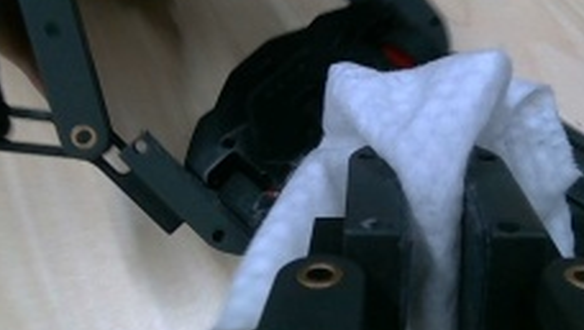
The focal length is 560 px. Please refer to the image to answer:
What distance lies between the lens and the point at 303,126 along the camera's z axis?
5.68 inches

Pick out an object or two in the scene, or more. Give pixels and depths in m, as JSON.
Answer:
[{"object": "white wet wipe", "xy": [426, 113], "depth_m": 0.084}]

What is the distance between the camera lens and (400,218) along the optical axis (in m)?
0.073

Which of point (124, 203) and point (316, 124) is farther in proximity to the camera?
point (124, 203)

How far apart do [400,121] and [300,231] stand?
0.025m

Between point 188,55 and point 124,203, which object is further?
point 188,55

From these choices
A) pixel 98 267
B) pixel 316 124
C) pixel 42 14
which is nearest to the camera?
pixel 42 14

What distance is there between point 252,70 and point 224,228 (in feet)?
0.141

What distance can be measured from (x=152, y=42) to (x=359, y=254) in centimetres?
15.9

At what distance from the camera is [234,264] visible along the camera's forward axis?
0.515 feet

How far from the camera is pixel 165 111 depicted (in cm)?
19.0

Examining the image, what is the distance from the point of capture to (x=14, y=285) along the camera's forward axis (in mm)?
166

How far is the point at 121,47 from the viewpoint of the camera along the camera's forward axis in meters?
0.209

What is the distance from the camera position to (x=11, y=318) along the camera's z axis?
161mm

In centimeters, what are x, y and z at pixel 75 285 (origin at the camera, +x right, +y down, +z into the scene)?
(-5.8, 3.3, 16.3)

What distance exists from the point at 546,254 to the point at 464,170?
0.020 metres

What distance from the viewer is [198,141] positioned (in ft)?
0.486

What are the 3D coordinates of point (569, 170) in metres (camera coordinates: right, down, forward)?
(0.048, 0.001, 0.092)
